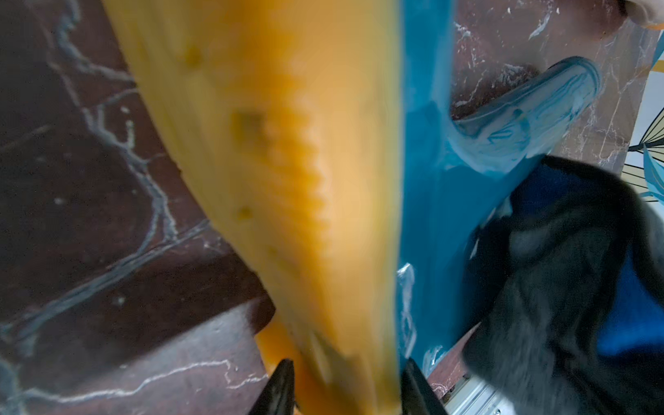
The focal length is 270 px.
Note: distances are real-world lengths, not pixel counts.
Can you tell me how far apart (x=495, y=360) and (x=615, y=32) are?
36.3 cm

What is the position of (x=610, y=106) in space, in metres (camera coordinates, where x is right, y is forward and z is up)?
(0.353, 0.333, 0.120)

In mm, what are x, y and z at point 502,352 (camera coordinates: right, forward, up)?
(95, 147, -76)

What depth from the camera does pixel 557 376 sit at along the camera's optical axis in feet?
0.450

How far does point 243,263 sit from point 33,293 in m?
0.058

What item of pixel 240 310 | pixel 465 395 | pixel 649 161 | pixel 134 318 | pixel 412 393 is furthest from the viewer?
pixel 649 161

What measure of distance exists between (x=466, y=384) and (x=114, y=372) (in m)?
0.334

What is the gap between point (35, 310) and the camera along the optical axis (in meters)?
0.081

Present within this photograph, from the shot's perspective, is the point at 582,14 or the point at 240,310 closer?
the point at 240,310

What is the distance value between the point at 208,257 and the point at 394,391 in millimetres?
78

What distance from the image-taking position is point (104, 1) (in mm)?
75

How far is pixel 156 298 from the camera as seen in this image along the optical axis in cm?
9.8

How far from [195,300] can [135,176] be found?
0.046 meters

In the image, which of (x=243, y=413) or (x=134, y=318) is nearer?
(x=134, y=318)

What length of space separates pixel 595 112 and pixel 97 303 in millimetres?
462

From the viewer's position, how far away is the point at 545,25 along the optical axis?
7.93 inches

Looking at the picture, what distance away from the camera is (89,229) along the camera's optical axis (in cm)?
8.4

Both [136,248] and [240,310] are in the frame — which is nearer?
[136,248]

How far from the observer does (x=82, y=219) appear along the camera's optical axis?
83 millimetres

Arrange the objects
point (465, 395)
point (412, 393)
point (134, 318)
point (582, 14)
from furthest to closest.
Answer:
point (465, 395)
point (582, 14)
point (134, 318)
point (412, 393)

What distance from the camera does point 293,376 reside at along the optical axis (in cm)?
9.2

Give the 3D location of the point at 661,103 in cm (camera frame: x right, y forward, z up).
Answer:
(55.6, 43.7, 16.5)

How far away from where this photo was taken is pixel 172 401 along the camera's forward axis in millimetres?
109
